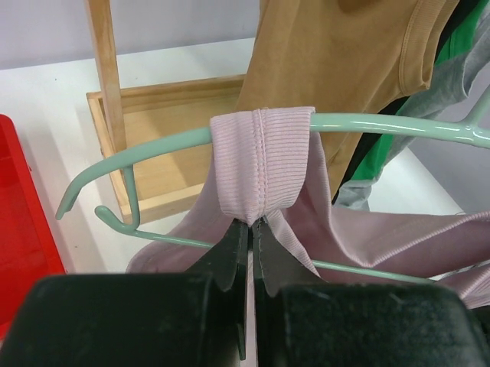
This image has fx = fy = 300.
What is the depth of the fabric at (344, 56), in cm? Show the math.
Actual size ≈ 21.2 cm
Edges: (252, 56), (434, 56)
Size in the image = 434 − 252 = 182 px
Depth = focal length × actual size ÷ size in the image = 300 × 21.2 ÷ 182 = 34.9 cm
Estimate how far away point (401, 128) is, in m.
0.12
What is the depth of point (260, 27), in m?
0.35
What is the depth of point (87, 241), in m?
0.43
